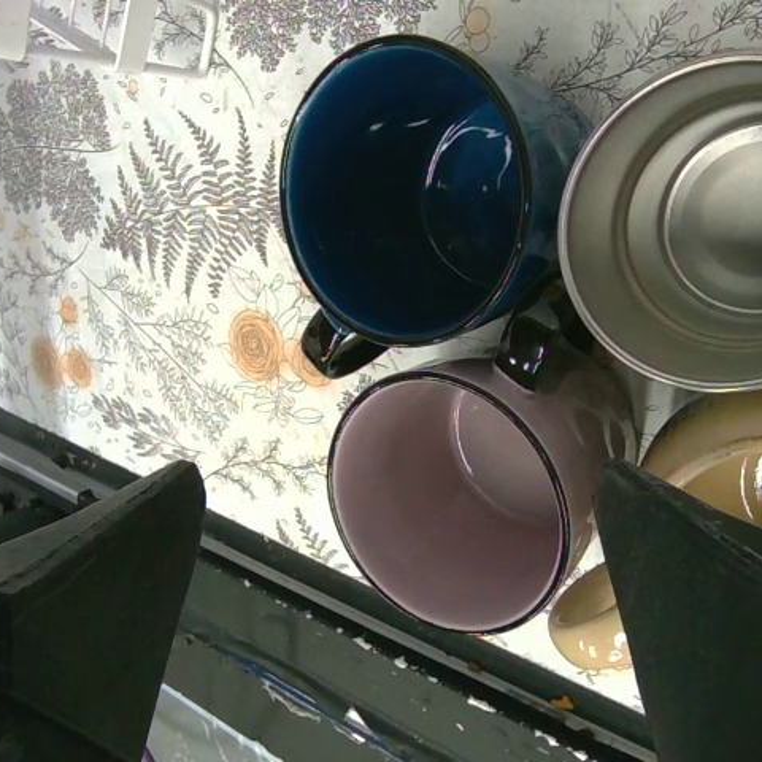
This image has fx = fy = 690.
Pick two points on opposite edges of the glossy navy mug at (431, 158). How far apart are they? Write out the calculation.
Actual size ≈ 8.6 cm
Opposite edges: (386, 346), (458, 50)
Size in the image = √((458 - 386)² + (346 - 50)²) = 305 px
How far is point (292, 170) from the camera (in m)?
0.22
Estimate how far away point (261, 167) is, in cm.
34.0
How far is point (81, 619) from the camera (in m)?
0.09
